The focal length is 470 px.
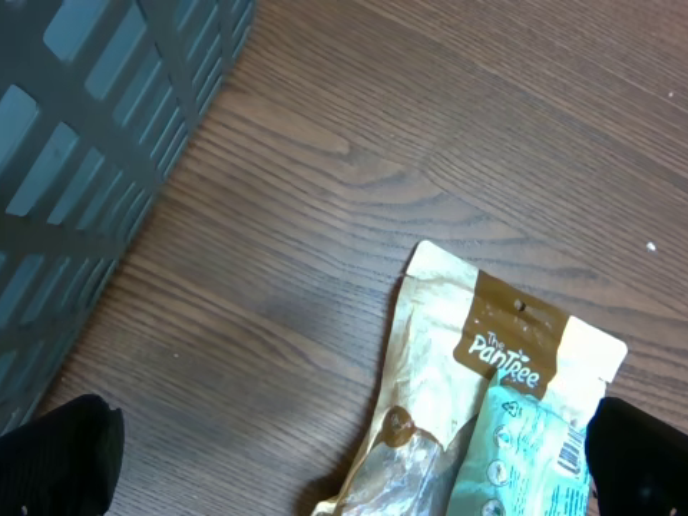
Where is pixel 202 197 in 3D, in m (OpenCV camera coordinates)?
(-0.087, -0.037, 0.285)

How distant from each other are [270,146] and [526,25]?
0.198m

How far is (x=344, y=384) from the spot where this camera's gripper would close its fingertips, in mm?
198

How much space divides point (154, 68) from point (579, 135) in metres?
0.279

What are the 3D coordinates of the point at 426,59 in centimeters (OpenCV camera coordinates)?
(5.5, -13.2, 31.0)

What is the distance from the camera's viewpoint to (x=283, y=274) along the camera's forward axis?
28.8 centimetres

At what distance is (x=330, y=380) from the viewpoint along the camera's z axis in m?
0.287

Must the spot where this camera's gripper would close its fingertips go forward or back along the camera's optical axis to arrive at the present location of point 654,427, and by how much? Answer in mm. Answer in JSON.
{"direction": "back", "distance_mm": 18}

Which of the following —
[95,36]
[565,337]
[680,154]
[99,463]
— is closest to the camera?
[99,463]

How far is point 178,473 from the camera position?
27.2cm

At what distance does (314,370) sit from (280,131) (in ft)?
0.496

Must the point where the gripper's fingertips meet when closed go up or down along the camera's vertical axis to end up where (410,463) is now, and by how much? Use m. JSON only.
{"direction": "down", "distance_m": 0.080}

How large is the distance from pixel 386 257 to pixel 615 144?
182 millimetres

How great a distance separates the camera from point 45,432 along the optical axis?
76 mm

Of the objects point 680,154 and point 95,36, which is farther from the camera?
point 680,154

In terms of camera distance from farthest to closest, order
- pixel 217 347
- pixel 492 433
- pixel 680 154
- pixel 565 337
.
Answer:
pixel 680 154 > pixel 565 337 > pixel 217 347 > pixel 492 433

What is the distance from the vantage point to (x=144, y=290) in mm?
277

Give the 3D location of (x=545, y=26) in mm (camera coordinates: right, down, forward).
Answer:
(140, -161, 323)

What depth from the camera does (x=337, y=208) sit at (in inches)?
11.61

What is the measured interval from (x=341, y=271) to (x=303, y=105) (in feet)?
0.358

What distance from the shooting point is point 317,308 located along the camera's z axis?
28.9cm

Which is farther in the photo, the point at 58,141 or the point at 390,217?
the point at 390,217

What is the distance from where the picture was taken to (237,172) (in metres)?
0.289

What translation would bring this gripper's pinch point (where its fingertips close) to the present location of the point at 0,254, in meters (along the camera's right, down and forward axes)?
(-0.097, -0.035, 0.037)

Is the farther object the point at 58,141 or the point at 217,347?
the point at 217,347

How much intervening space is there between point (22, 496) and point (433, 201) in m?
0.267

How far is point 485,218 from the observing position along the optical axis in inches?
12.10
